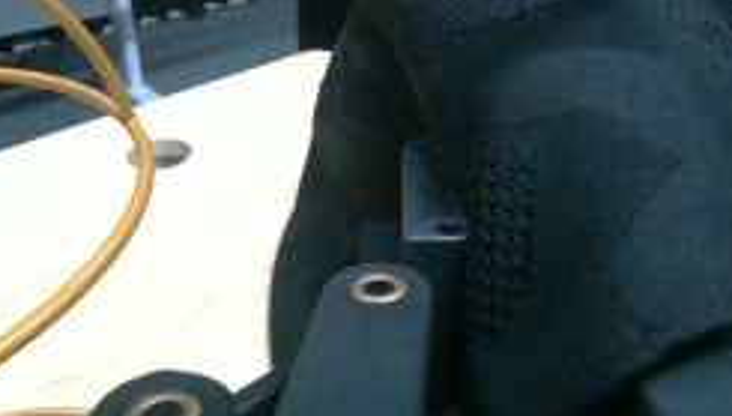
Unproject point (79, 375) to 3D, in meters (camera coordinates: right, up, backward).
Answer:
(-0.149, -0.087, -0.354)

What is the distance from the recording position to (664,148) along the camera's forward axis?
2.83 inches

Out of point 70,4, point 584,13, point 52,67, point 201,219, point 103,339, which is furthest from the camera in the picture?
point 52,67

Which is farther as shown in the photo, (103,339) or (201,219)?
(201,219)

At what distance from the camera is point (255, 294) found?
1.330 ft

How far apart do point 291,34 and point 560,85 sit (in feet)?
8.102

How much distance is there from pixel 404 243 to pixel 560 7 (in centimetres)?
3.7

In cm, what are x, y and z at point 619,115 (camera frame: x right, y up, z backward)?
(3.0, 1.1, -7.4)

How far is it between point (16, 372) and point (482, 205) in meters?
0.349

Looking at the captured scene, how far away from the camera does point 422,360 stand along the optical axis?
0.064 m

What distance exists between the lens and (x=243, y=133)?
0.568 m

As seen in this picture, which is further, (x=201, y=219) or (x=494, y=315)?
(x=201, y=219)

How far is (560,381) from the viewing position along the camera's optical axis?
0.068m

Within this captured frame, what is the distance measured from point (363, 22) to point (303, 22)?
1.605 m

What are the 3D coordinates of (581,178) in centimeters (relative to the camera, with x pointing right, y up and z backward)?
(2.5, 0.3, -7.2)

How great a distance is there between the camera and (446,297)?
0.275ft

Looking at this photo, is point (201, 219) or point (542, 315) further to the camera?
point (201, 219)

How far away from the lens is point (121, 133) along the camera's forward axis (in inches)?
22.09

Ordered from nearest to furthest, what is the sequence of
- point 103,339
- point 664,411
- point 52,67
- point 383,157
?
point 664,411 → point 383,157 → point 103,339 → point 52,67

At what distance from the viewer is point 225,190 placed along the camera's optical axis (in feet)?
1.629

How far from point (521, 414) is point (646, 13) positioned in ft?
0.169

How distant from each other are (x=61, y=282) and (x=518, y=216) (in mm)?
394

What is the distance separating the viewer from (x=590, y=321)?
67mm
